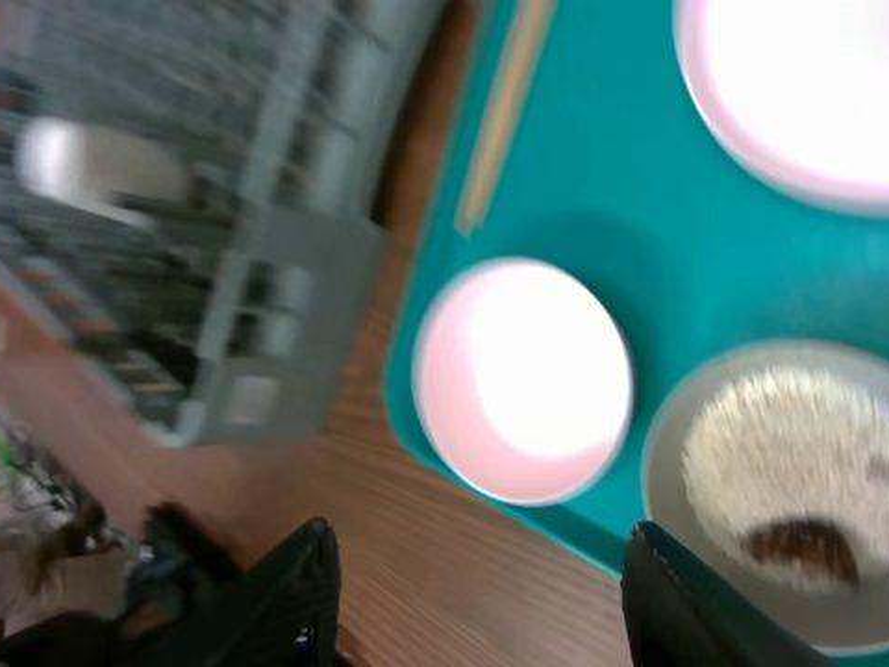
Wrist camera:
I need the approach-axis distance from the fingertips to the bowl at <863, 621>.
Around 94 mm to go.
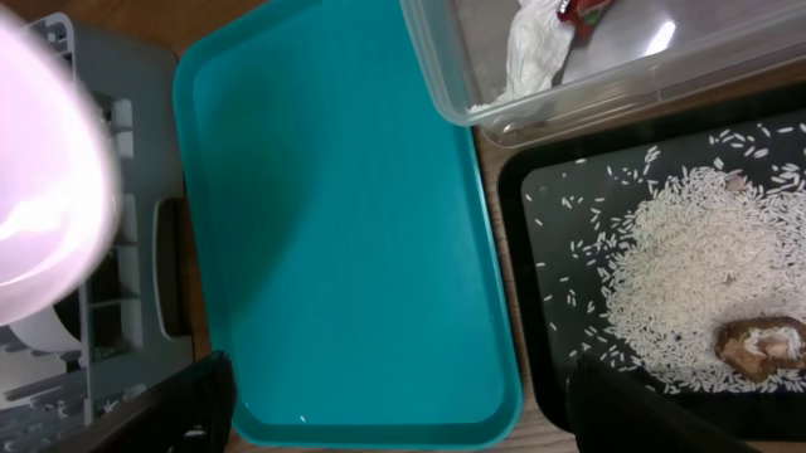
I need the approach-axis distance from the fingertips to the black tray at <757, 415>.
Around 107 mm to go.
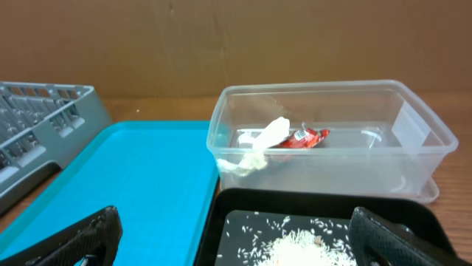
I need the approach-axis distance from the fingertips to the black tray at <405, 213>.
Around 159 mm to go.
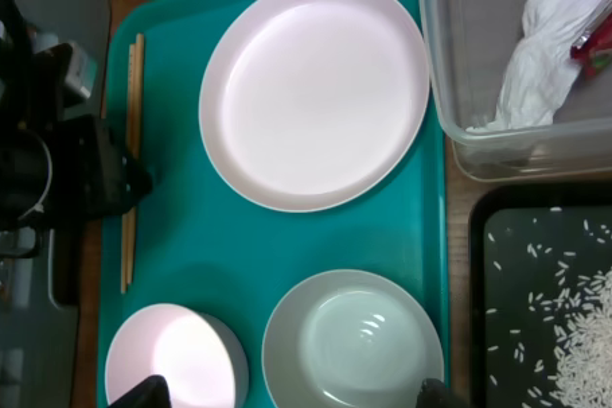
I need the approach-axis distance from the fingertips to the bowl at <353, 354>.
Around 186 mm to go.
